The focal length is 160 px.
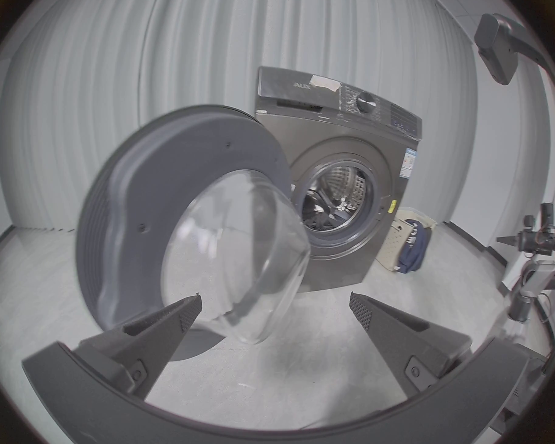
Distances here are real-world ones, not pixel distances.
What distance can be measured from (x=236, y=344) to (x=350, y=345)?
452mm

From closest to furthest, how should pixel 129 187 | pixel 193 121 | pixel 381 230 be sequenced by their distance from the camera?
pixel 129 187 < pixel 193 121 < pixel 381 230

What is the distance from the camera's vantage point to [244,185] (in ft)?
0.680

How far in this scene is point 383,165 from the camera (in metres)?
0.459

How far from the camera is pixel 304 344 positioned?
1.703 feet

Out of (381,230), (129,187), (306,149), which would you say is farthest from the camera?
(381,230)

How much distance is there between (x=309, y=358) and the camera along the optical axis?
0.468m

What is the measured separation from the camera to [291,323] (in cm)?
59.4

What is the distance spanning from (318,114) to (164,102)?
0.835m

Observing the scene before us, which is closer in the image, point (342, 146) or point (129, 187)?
point (129, 187)

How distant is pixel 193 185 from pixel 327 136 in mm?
379

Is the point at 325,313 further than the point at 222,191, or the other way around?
the point at 325,313

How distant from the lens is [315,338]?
0.542 metres

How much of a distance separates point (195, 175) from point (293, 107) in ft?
1.098

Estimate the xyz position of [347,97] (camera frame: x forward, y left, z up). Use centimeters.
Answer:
(33.2, -19.2, 33.2)

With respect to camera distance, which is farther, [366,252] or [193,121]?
[366,252]

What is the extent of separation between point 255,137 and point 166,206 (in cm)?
15.0

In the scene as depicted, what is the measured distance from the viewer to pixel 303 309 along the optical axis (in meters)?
0.655

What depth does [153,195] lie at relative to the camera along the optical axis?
0.111m

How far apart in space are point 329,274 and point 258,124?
26.08 inches

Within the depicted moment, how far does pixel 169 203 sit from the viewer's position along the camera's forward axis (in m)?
0.128

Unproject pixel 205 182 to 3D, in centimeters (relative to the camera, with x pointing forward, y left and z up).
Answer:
(15.9, 7.8, 4.2)

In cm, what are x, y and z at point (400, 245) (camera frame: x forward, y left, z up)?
(78.4, -72.3, -13.8)
